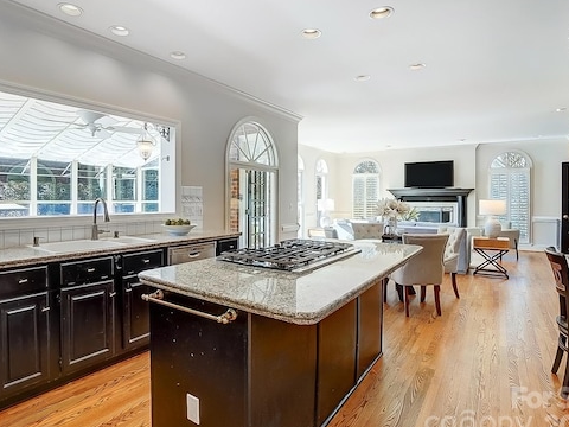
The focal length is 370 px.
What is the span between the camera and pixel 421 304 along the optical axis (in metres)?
4.79

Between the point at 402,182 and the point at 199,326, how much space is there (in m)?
10.0

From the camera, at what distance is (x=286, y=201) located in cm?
608

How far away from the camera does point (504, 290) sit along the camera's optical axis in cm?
556

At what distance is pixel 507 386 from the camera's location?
2.77 metres

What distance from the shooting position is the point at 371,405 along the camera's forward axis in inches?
97.1

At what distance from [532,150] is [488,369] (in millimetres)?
8469

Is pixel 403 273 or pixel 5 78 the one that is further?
pixel 403 273

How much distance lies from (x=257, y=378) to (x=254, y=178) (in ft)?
13.4

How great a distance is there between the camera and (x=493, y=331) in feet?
12.6

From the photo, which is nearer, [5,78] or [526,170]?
[5,78]

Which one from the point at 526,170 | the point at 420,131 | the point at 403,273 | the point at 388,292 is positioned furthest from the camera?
the point at 526,170

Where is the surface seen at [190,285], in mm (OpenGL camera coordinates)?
(-432, -325, -1649)

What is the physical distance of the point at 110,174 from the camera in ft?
12.0

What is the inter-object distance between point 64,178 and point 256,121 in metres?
2.78

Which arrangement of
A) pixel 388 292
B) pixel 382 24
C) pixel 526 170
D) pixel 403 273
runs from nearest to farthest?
pixel 382 24, pixel 403 273, pixel 388 292, pixel 526 170

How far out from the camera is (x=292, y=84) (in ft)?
14.9

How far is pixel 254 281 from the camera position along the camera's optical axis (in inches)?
69.5

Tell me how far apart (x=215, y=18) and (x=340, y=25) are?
102 centimetres

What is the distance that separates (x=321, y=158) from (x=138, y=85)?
7612 millimetres

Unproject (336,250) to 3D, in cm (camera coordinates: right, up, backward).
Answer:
(34, -25, -258)

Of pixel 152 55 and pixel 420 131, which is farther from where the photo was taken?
pixel 420 131

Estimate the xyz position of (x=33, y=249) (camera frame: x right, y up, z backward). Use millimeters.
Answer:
(-1836, -264, -2553)
